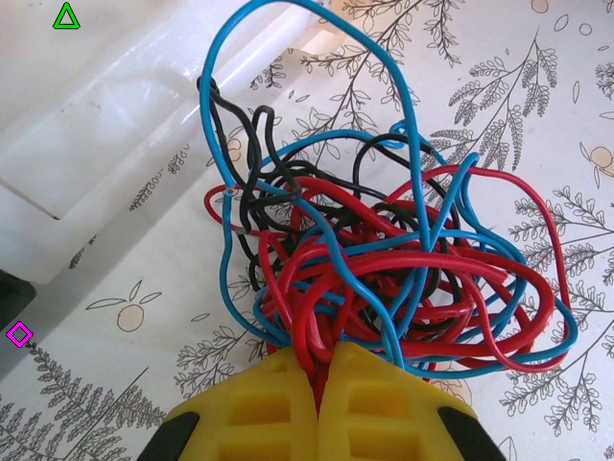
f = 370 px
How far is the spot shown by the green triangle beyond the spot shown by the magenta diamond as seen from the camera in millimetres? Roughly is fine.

approx. 24 mm

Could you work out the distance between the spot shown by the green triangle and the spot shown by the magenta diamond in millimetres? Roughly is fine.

approx. 113 mm

